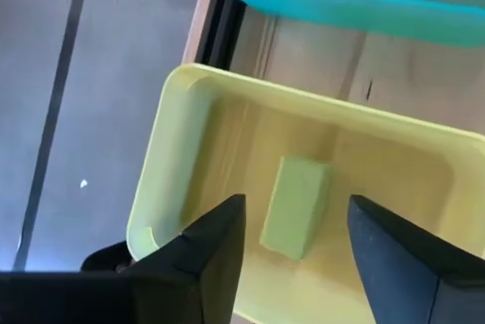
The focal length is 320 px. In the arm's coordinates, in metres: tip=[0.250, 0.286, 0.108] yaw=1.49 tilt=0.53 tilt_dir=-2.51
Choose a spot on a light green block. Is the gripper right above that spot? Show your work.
Light green block: pixel (294, 216)
Spot straight below the gripper: (350, 189)
Error right in the picture ≈ -0.030 m
Error up in the picture ≈ -0.015 m
Picture right, in the arm's axes = (cos(yaw), sin(yaw)) = (cos(1.49), sin(1.49)) = (0.081, 0.997)
Picture up, in the arm's axes = (-sin(yaw), cos(yaw)) = (-0.997, 0.081)
Move = error right · picture right + error up · picture up = -0.030 · (0.081, 0.997) + (-0.015) · (-0.997, 0.081) = (0.013, -0.031) m
Goal = tip + move = (0.250, 0.286) + (0.013, -0.031) = (0.263, 0.255) m
Length of the move = √(0.013² + (-0.031)²) = 0.034 m
Lined up (within 0.02 m)? 0.034 ≥ 0.02, so no
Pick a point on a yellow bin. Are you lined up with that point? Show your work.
Yellow bin: pixel (236, 121)
Spot straight below the gripper: (350, 189)
Error right in the picture ≈ -0.083 m
Error up in the picture ≈ 0.049 m
Picture right, in the arm's axes = (cos(yaw), sin(yaw)) = (cos(1.49), sin(1.49)) = (0.081, 0.997)
Picture up, in the arm's axes = (-sin(yaw), cos(yaw)) = (-0.997, 0.081)
Move = error right · picture right + error up · picture up = -0.083 · (0.081, 0.997) + 0.049 · (-0.997, 0.081) = (-0.056, -0.079) m
Goal = tip + move = (0.250, 0.286) + (-0.056, -0.079) = (0.194, 0.207) m
Length of the move = √((-0.056)² + (-0.079)²) = 0.097 m
Lined up (within 0.02 m)? 0.097 ≥ 0.02, so no
